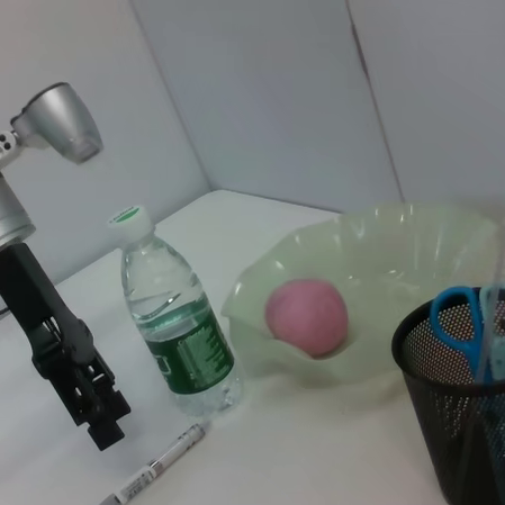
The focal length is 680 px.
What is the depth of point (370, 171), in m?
0.68
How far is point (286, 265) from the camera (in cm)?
62.2
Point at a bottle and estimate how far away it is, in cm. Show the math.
Location: (164, 295)
Edge pixels: (122, 212), (221, 409)
Size in the image = sqrt((221 - 122)**2 + (409 - 212)**2) = 220 px
Actual size ~ 17.7 cm
Distance = focal length * actual size / size in the image = 680 * 17.7 / 220 = 54.7 cm
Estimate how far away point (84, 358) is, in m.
0.46
